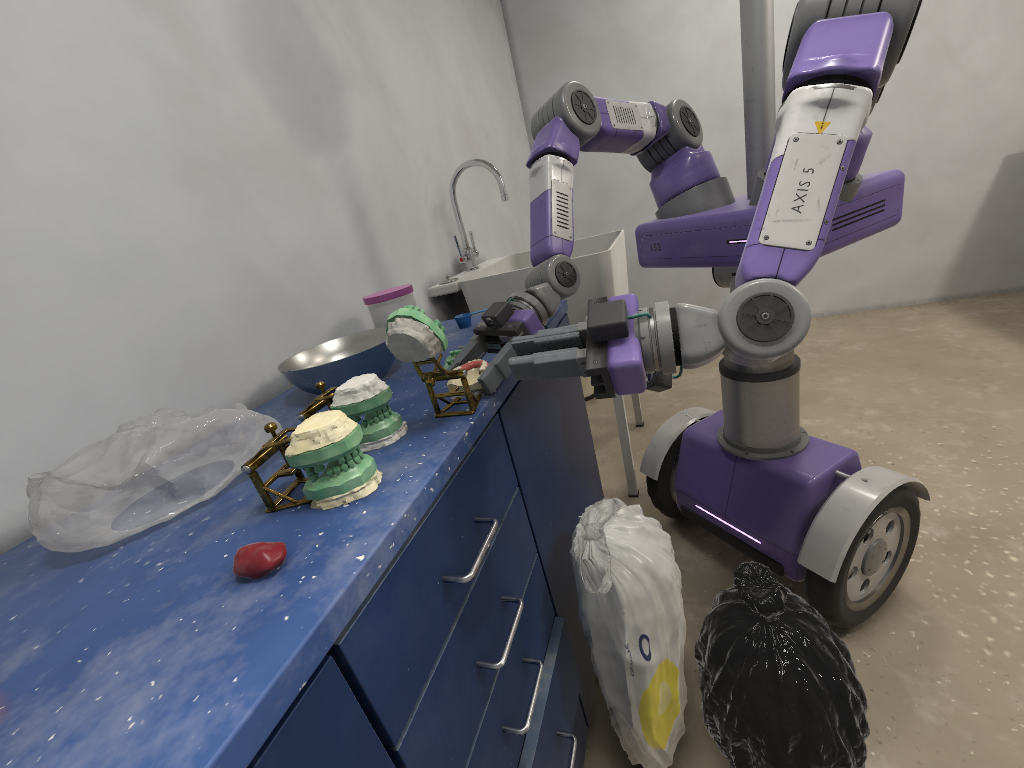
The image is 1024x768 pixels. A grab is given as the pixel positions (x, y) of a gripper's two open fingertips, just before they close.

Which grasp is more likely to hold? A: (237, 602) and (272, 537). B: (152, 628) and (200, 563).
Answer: A

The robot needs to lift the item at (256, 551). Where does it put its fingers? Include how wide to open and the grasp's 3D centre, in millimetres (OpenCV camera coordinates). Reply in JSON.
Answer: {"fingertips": [[221, 570], [311, 553]], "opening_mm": 81, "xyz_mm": [-202, 146, 353]}

